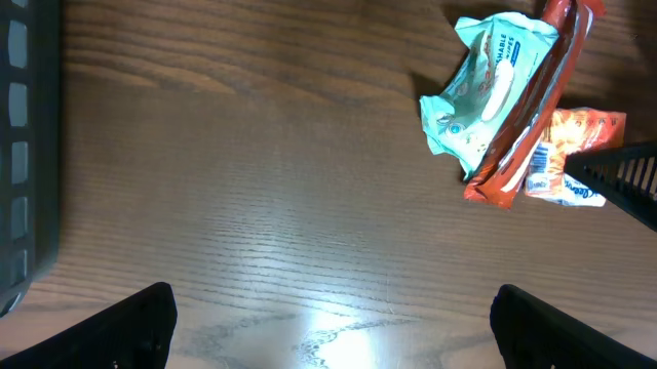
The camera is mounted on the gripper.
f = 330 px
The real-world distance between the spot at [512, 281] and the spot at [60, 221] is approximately 15.4 in.
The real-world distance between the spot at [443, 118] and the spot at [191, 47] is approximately 7.9 in.
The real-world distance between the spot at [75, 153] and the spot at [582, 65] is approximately 16.6 in.
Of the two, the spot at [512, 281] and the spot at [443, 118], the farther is the spot at [512, 281].
